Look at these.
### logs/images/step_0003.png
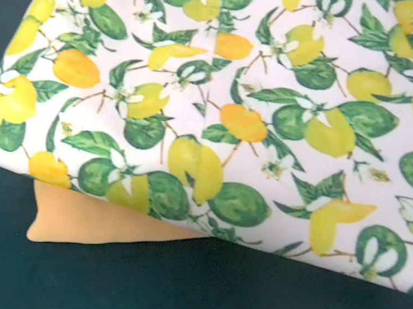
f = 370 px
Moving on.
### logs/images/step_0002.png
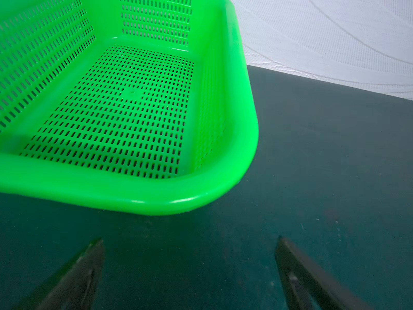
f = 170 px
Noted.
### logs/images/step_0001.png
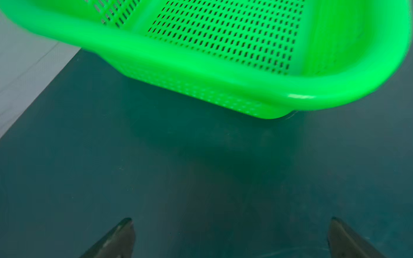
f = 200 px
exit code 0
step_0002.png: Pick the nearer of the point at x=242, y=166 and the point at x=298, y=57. The point at x=242, y=166.
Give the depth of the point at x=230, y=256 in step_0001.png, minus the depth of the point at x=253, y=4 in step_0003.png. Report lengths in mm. -94 mm.
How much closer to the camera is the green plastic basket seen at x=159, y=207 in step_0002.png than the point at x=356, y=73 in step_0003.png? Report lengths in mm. 143 mm.
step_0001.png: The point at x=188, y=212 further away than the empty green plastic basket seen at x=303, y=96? Yes.
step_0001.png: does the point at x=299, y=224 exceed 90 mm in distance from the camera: Yes.
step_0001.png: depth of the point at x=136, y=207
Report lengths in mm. Approx. 170 mm.
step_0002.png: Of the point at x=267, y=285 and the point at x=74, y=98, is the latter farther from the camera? Yes.
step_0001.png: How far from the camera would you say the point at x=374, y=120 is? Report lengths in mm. Approx. 168 mm.
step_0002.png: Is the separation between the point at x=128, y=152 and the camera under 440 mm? Yes.
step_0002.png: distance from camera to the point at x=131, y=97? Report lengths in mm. Approx. 247 mm.
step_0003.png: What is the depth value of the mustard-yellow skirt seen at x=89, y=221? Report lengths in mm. Approx. 195 mm.
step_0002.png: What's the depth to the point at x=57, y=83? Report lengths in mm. Approx. 221 mm.
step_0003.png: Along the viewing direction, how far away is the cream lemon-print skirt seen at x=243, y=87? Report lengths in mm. Approx. 206 mm.
